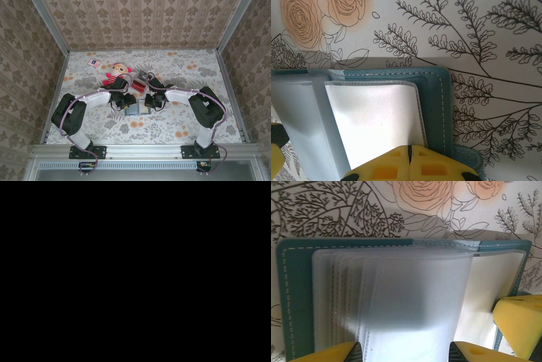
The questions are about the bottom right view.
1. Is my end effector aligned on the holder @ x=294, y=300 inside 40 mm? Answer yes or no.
no
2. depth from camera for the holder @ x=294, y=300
I'd say 87 mm.
